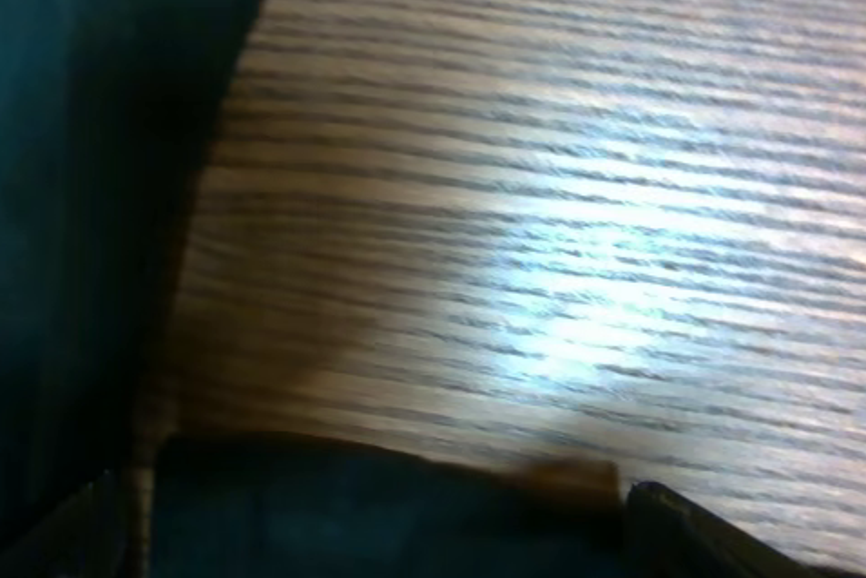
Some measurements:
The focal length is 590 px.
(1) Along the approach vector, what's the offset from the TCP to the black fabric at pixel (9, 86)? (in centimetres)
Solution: 2.4 centimetres along the approach axis.
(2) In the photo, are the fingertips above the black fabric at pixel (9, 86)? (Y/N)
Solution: N.
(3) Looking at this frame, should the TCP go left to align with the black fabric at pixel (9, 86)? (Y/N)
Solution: Y
